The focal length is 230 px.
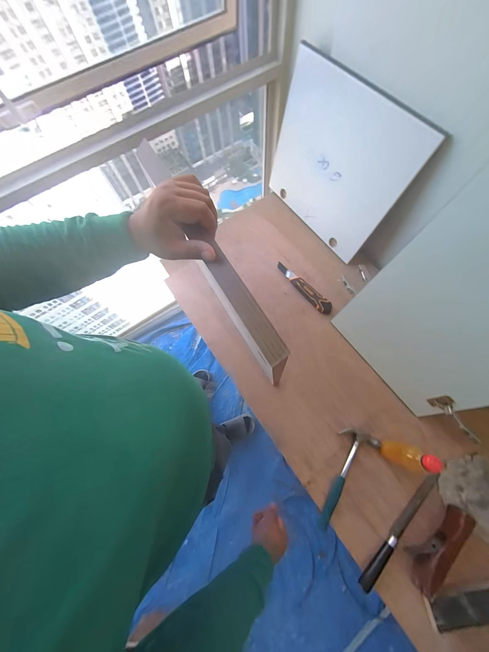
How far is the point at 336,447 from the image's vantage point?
60.6 cm

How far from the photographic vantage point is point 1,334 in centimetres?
17.2

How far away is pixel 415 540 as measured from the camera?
53.3 cm

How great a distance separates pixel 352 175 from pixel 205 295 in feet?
1.833

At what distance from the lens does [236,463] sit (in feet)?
3.982

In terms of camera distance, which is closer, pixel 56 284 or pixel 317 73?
pixel 56 284

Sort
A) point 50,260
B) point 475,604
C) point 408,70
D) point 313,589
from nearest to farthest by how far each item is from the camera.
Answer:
point 50,260, point 475,604, point 408,70, point 313,589

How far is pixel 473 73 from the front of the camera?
29.37 inches

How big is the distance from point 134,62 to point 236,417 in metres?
1.355

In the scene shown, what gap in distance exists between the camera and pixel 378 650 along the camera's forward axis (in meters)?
0.902

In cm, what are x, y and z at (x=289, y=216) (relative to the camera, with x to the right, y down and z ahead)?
(17.1, -41.7, 88.3)

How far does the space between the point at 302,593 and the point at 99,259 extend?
4.637ft

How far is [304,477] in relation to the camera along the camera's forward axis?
59.3 cm

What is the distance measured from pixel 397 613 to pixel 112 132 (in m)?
1.358

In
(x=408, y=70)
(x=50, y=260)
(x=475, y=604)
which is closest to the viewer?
(x=50, y=260)

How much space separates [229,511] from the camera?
3.523 feet

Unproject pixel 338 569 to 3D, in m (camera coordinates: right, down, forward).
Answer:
(0.386, 1.005, 0.956)

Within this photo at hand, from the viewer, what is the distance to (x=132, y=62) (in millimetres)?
655

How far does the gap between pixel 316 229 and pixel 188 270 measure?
0.487 metres

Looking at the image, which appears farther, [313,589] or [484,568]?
[313,589]

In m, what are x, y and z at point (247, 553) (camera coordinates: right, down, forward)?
(0.005, 0.404, 0.412)

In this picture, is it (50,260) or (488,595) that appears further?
(488,595)

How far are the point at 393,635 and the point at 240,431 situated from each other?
939 millimetres
